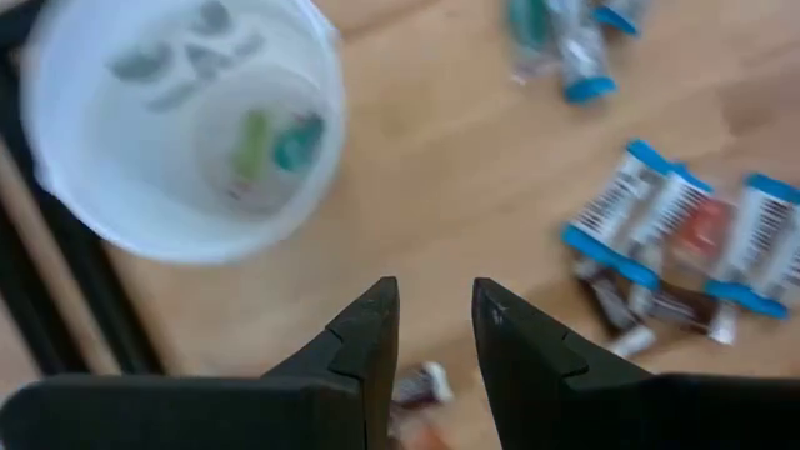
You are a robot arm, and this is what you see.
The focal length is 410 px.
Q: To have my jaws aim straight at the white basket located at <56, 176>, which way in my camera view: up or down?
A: Up.
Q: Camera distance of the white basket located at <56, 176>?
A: 19.7 cm.
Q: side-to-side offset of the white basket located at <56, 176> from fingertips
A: Left by 18.1 cm.
